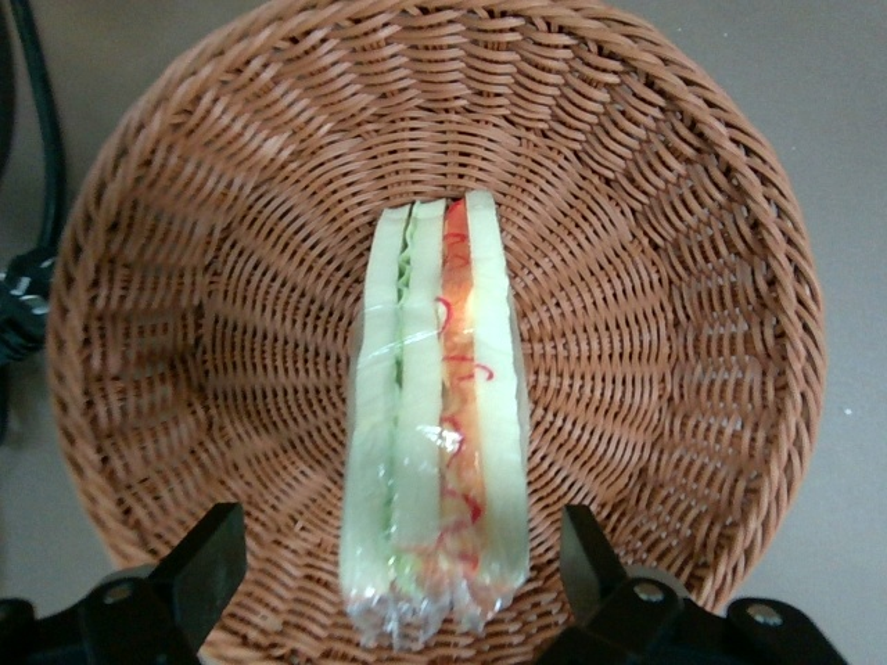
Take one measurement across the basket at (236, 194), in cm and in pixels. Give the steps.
Physical size ≈ 28.9 cm
Edge pixels: (50, 331), (821, 331)
Size in pixels = 821 − 50 = 771 px
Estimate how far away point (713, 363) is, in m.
0.23
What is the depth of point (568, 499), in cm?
25.2
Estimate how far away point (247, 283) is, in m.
0.24
